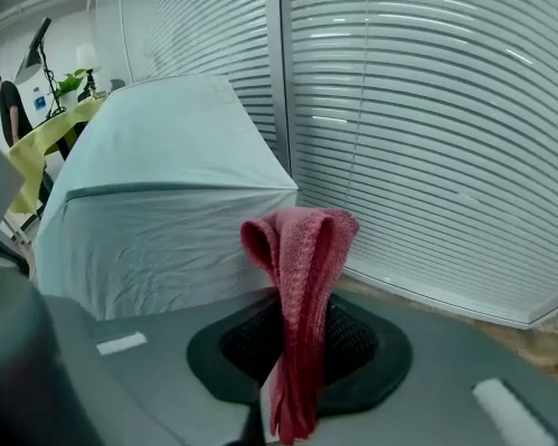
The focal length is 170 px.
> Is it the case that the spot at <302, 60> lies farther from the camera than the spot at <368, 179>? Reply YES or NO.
NO.
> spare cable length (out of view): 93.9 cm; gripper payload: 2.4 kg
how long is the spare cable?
The spare cable is 93.9 cm long.
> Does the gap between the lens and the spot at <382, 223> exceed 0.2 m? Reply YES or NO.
YES.
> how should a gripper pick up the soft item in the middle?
pinch a fold and lift gently
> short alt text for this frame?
Red towel in front of window blinds
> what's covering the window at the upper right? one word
blinds
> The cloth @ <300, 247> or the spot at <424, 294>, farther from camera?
The spot at <424, 294>.
